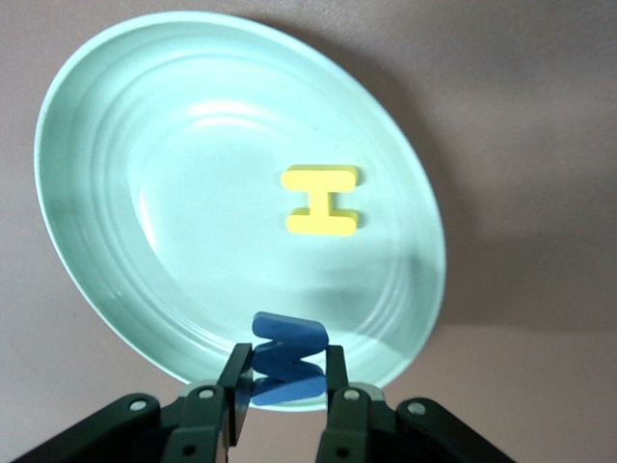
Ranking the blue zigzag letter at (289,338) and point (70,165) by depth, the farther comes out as point (70,165).
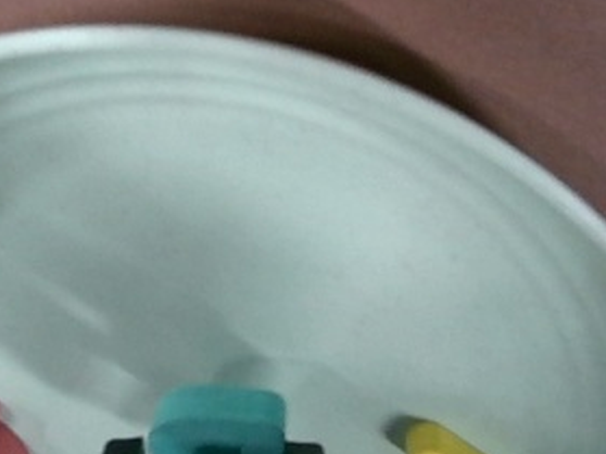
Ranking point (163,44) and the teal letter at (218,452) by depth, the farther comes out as the teal letter at (218,452).
